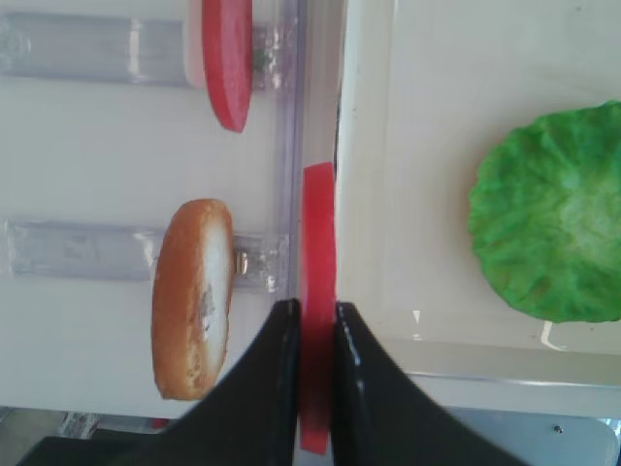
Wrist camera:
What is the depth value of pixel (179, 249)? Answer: 192 mm
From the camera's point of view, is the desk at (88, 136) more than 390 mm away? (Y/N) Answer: N
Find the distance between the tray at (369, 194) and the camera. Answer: 274 mm
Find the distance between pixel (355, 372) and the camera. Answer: 83 mm
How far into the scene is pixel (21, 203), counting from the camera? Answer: 277 mm
